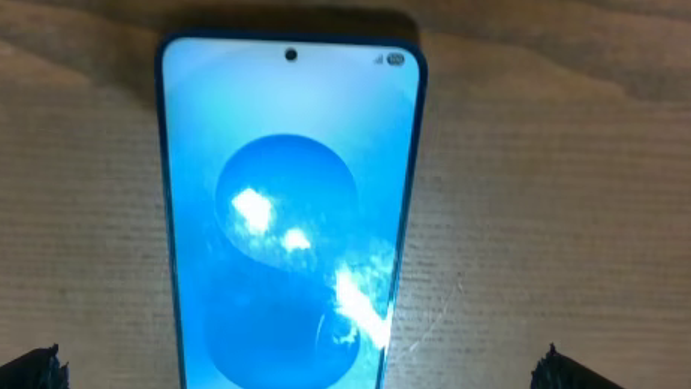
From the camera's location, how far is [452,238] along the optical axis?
168 millimetres

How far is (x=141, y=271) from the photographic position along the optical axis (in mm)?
164

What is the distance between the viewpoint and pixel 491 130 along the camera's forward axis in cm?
15.4

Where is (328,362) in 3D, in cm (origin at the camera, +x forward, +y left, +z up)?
(17.4, 0.7, -6.1)

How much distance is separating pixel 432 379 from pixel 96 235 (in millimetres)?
137

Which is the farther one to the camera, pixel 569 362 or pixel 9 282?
pixel 9 282

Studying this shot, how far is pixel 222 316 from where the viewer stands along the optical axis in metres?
0.16

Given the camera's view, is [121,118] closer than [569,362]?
No

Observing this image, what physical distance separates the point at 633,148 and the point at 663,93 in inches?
0.70

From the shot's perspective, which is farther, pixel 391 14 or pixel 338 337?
pixel 338 337

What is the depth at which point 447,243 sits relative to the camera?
169mm

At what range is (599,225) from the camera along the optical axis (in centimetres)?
17.0

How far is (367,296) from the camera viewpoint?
0.538ft

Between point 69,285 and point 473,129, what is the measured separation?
0.15 metres

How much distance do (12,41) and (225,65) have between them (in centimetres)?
6.3

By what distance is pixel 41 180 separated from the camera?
14.8 centimetres

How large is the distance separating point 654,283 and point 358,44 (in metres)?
0.14

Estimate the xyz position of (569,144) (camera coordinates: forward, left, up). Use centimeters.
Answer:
(15.8, -6.9, 1.5)

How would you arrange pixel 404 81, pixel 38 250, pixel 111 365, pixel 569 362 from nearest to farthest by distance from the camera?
1. pixel 569 362
2. pixel 404 81
3. pixel 38 250
4. pixel 111 365

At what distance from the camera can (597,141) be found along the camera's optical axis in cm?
15.8

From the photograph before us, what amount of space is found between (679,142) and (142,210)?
172 mm

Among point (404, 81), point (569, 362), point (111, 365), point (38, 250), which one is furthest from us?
point (111, 365)

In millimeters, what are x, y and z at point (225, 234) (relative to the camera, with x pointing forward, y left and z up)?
(151, 38, -13)
